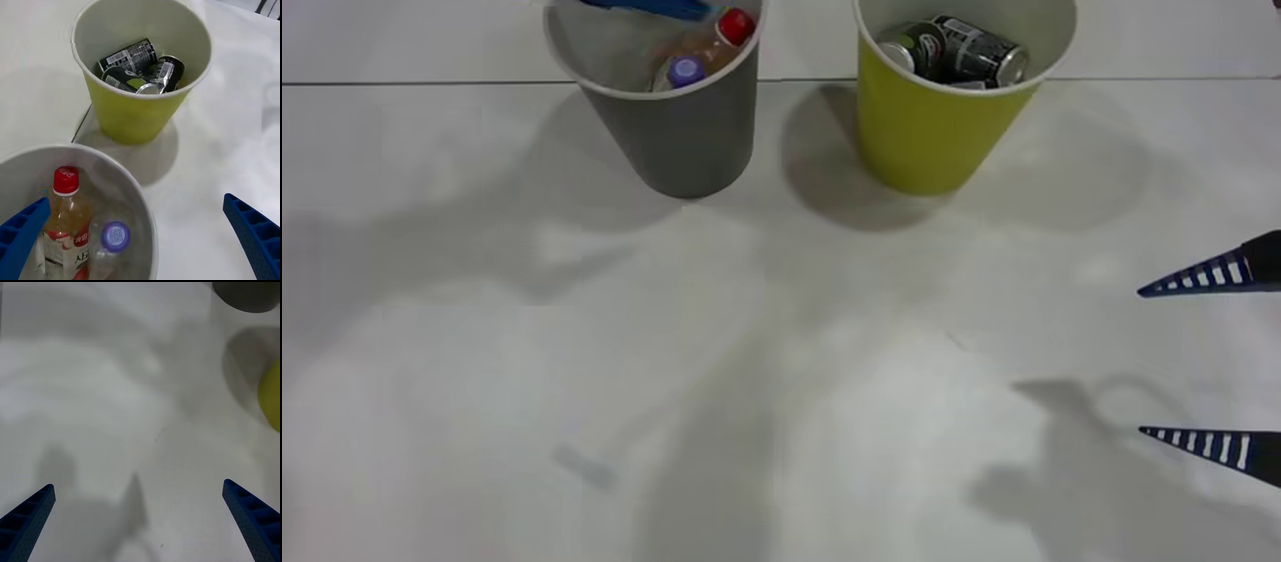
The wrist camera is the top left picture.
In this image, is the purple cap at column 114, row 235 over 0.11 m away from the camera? Yes.
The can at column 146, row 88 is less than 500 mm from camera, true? Yes.
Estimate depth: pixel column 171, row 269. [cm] 41.6 cm.
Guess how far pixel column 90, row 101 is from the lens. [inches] 21.0 in.
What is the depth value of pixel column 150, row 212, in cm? 23.1 cm.
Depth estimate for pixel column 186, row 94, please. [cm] 31.9 cm.
